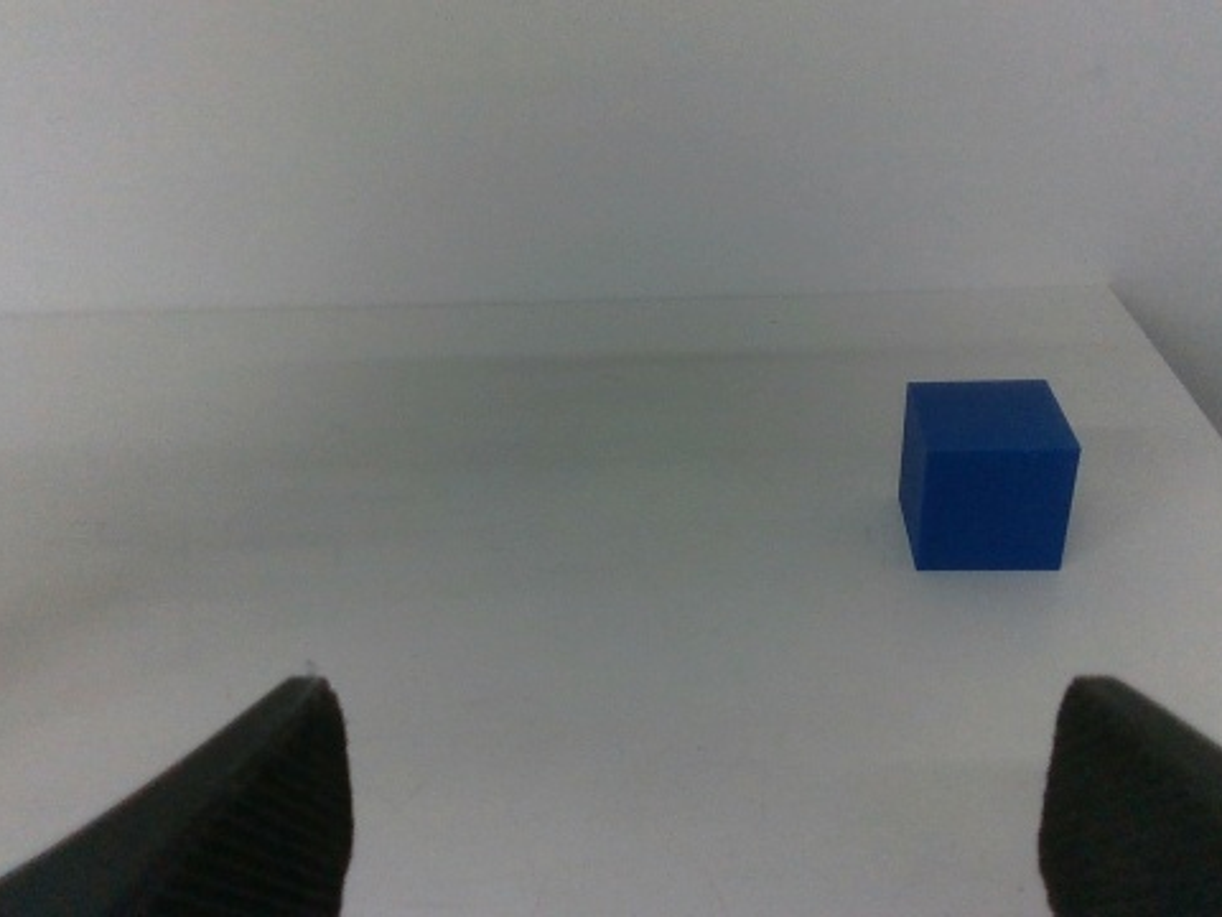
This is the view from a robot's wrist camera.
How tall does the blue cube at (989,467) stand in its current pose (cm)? 5.6 cm.
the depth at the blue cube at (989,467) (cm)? 38.9 cm.
